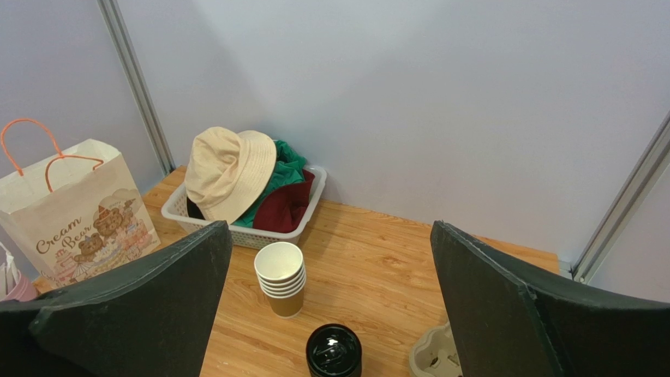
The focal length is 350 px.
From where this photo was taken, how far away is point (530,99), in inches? 25.5 inches
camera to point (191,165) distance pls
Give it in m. 0.807 meters
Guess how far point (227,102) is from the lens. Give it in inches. 36.2 inches
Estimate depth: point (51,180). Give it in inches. 27.7 inches
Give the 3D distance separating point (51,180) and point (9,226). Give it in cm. 12.4 centimeters
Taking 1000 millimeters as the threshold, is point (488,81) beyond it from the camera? no
